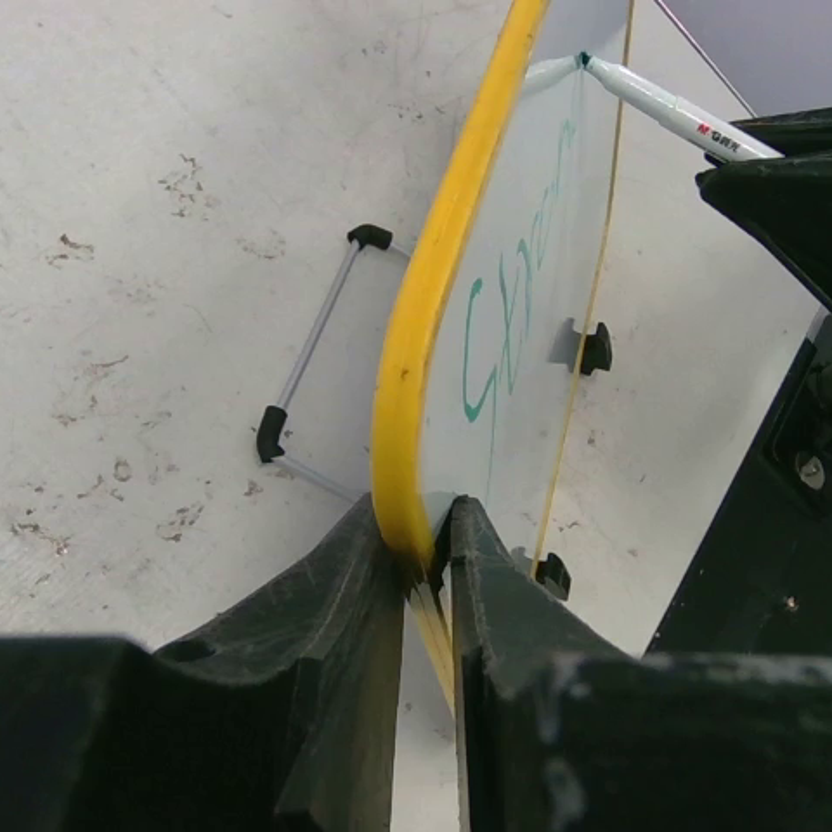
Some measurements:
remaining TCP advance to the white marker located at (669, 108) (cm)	14
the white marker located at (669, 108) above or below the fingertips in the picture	above
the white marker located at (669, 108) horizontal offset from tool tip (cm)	right 7
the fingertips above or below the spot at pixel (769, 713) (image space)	above
